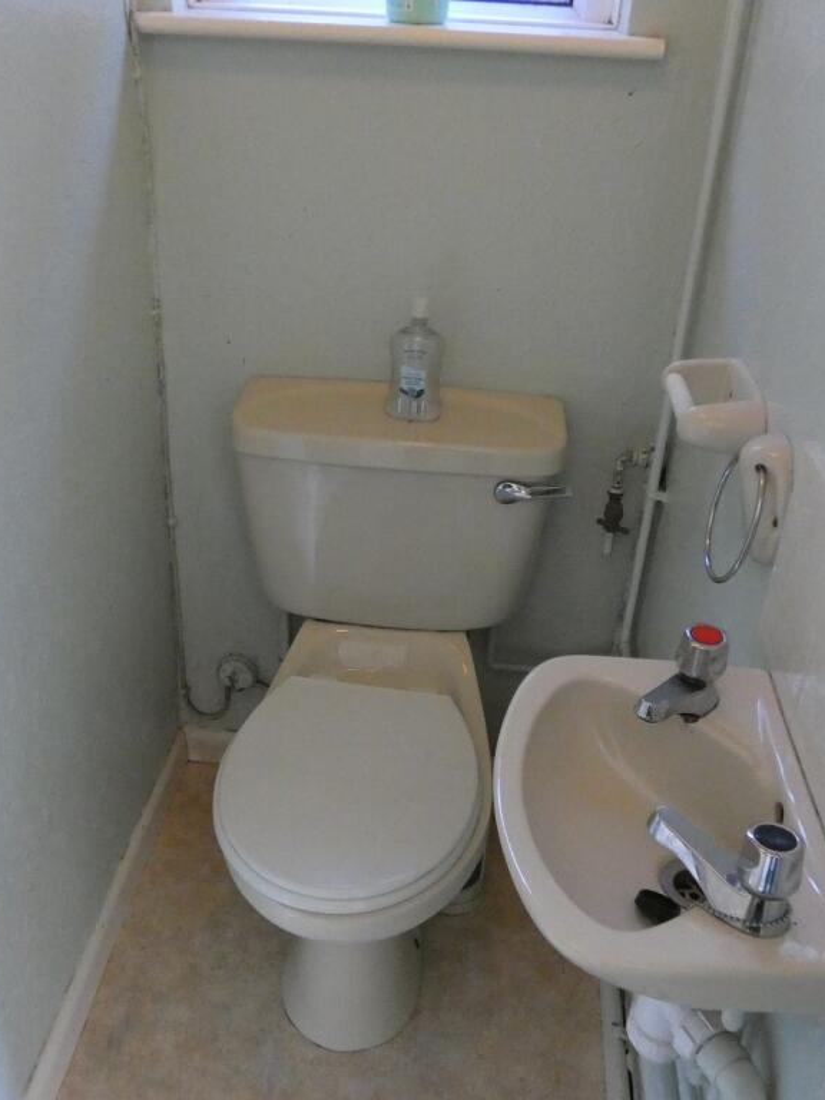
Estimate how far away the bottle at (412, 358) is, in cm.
149.6
